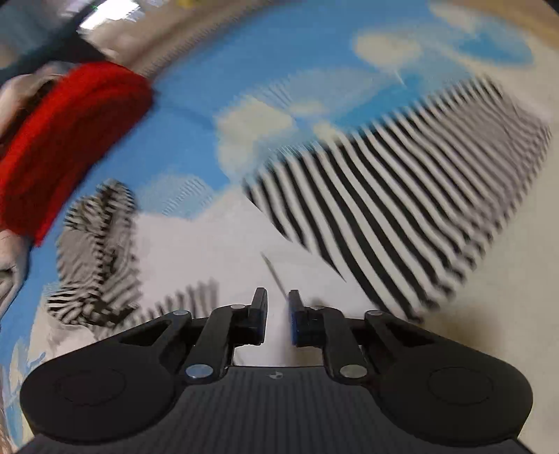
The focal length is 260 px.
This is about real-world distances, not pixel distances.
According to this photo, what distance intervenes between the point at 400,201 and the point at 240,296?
0.167 m

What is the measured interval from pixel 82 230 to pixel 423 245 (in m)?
0.483

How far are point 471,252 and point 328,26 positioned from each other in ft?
1.948

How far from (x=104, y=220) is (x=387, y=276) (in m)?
0.414

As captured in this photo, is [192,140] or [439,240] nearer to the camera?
[439,240]

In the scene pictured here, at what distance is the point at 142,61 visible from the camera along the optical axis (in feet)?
2.694

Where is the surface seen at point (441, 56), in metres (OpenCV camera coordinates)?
(0.275, -0.300, 0.300)

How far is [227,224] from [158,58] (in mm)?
1050

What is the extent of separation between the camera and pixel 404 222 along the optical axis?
208 millimetres

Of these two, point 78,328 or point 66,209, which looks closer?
point 78,328

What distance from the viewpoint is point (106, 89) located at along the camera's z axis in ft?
1.503

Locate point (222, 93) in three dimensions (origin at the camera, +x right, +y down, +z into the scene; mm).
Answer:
(-108, -271, 444)

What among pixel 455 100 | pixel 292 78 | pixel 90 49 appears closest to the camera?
pixel 455 100

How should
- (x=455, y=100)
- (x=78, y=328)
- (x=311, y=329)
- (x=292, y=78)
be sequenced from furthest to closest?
(x=292, y=78) > (x=78, y=328) > (x=455, y=100) > (x=311, y=329)

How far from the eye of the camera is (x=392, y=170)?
0.776 feet

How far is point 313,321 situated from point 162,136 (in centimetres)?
48.8

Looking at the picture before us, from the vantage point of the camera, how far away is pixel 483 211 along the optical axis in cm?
18.2

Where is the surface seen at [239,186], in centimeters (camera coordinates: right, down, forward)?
(-4.4, -5.5, 29.8)

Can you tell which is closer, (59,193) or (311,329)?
(311,329)

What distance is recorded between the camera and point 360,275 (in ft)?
0.663

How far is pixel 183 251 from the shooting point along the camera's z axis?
0.273 metres

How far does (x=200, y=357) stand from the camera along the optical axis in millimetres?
62

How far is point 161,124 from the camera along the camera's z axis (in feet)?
1.587
